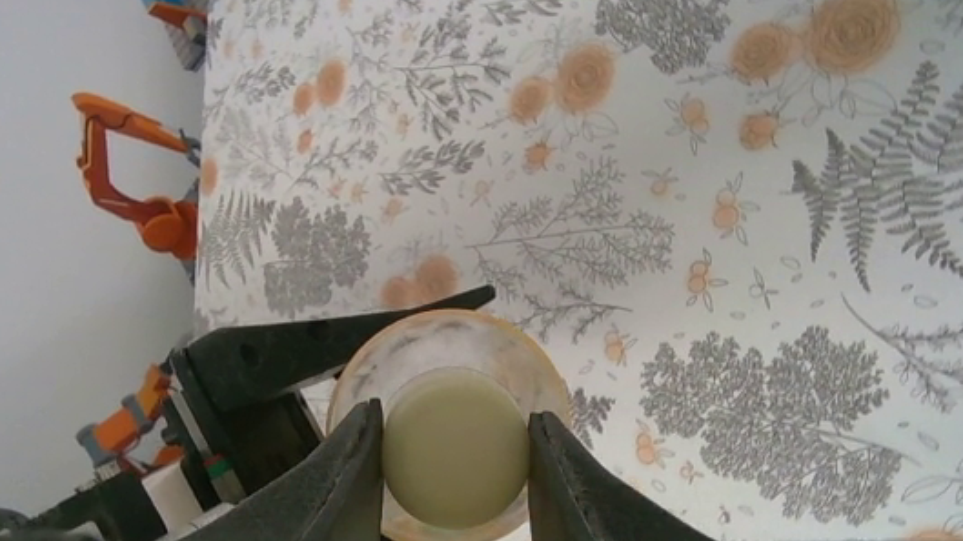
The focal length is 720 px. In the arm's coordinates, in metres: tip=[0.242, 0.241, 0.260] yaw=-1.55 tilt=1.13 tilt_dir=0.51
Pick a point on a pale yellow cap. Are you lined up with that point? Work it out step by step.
Pale yellow cap: at (456, 449)
Going straight down, the gripper lands at: (844, 396)
Gap right in the picture ≈ 0.011 m (measured parallel to the ground, though from here the point appears left of the landing spot)
Gap up in the picture ≈ -0.004 m
Picture right, in the arm's axes = (cos(yaw), sin(yaw)) = (cos(-1.55), sin(-1.55)) = (0.021, -1.000)
Picture up, in the arm's axes = (-sin(yaw), cos(yaw)) = (1.000, 0.021)
Move = gap right * picture right + gap up * picture up = 0.011 * (0.021, -1.000) + (-0.004) * (1.000, 0.021) = (-0.004, -0.011) m
Target = tip + move = (0.242, 0.241) + (-0.004, -0.011) = (0.238, 0.230) m
Distance to move = sqrt((-0.004)^2 + (-0.011)^2) = 0.012 m
Lined up (within 0.02 m)? 0.012 < 0.02, so yes
